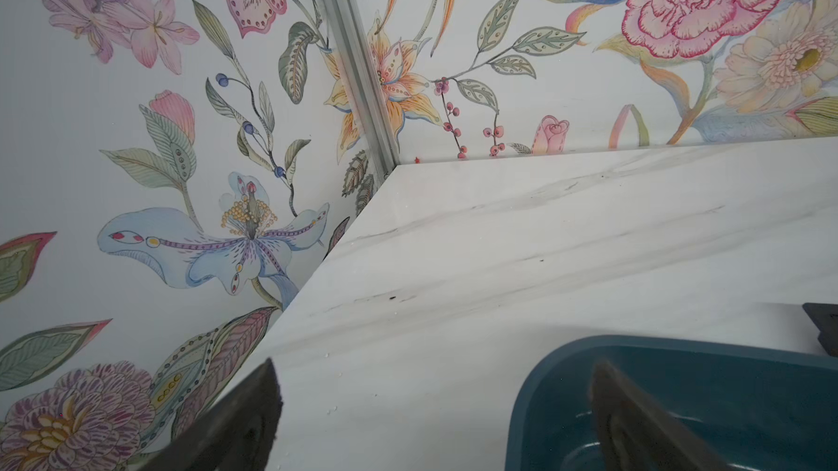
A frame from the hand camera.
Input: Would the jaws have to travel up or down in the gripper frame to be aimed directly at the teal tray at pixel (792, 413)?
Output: It's down in the gripper's frame.
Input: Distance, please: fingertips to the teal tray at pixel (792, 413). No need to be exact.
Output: I estimate 16 centimeters.
